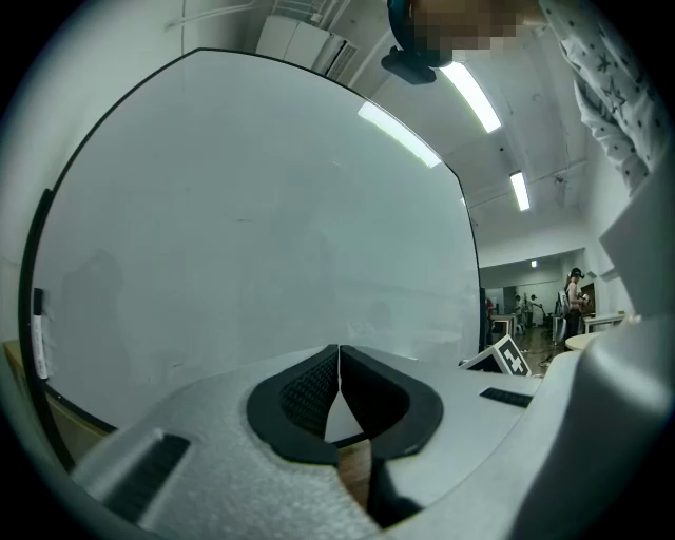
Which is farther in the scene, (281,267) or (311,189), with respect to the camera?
(311,189)

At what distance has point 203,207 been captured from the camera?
157mm

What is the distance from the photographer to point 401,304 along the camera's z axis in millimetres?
285

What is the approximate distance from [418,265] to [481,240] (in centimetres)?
527.1

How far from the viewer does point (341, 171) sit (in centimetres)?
26.9

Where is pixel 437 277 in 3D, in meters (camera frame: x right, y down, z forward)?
(0.250, 0.023, 0.362)

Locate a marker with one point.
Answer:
(39, 331)

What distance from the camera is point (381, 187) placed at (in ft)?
1.032

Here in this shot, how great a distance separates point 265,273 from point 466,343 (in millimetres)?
616

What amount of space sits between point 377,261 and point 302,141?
0.840ft

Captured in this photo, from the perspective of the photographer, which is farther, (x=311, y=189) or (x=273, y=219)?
(x=311, y=189)

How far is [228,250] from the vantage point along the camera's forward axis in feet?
0.550

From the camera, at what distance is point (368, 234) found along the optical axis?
0.273 meters

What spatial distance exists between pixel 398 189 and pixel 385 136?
0.199 m

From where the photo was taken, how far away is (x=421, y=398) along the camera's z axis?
0.048 meters

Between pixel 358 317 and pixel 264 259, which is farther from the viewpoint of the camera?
pixel 358 317

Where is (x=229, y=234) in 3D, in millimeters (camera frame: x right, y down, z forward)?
(-132, -41, 170)

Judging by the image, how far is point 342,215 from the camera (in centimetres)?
25.3

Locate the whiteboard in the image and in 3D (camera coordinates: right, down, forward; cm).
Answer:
(264, 210), at (-9.8, -7.8, 19.5)
